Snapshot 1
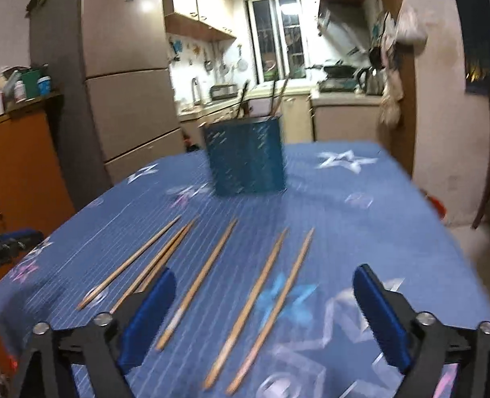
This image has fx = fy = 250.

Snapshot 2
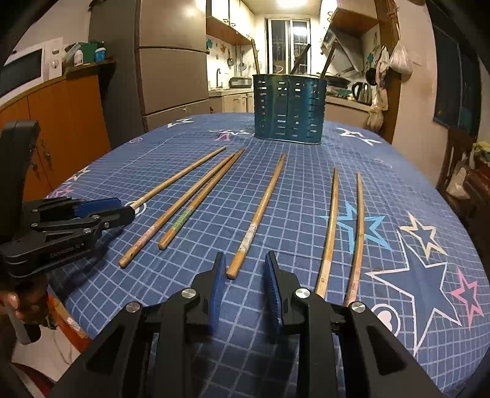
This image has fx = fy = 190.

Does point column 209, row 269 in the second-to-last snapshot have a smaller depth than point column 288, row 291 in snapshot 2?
no
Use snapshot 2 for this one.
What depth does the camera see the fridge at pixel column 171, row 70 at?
around 721 mm
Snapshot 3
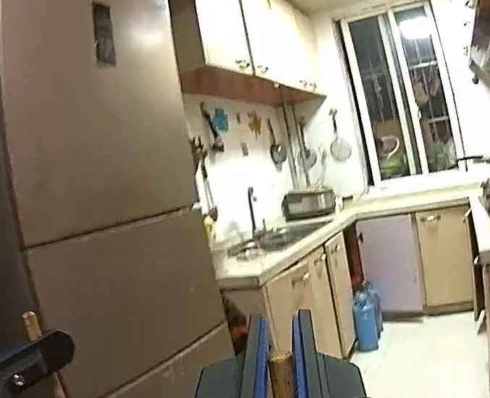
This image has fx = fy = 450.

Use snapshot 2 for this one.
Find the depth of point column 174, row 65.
around 723 mm
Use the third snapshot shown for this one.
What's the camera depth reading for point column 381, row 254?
around 2823 mm
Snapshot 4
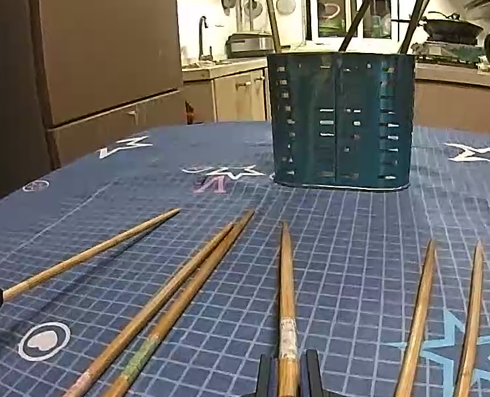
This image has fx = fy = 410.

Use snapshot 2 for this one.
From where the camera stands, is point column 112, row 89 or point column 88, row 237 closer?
point column 88, row 237
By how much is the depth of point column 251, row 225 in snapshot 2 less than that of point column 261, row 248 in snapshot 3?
2028 mm
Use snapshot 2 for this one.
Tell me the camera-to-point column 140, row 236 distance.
around 154 mm
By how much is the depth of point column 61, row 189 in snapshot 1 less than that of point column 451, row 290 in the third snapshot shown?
1758 mm
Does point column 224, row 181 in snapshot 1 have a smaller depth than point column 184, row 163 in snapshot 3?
yes
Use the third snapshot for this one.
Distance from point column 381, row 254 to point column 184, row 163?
around 1980 mm
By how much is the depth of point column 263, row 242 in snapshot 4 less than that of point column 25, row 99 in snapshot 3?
495 mm
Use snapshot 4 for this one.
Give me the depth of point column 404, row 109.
around 377 mm
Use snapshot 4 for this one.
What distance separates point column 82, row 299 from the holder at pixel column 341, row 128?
around 279 mm
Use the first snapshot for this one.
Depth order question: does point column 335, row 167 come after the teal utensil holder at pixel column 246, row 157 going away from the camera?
yes
